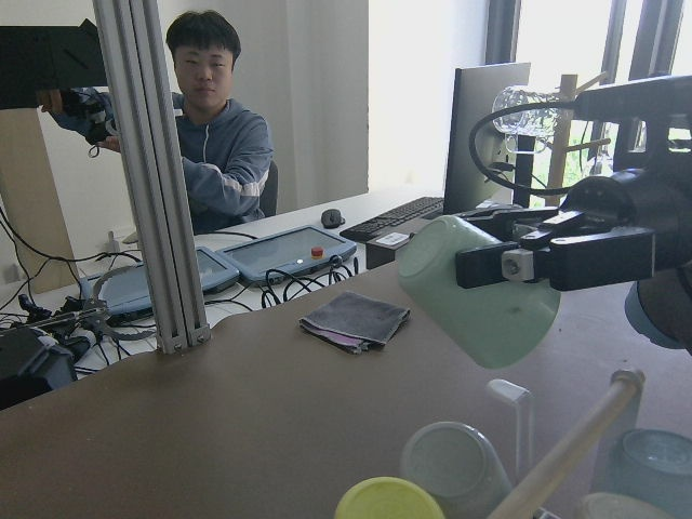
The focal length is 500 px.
point (585, 265) camera range (inches) ... 10.4
farther from viewpoint point (586, 199) vs point (255, 347) ... point (255, 347)
point (247, 230) depth from viewpoint (inches) ... 48.4
camera-to-point (550, 343) distance (inches) ... 24.1
Euclidean point (247, 230)–point (45, 504) (inches) ... 32.7
foreground pick, point (45, 504) vs point (482, 295) ... point (482, 295)
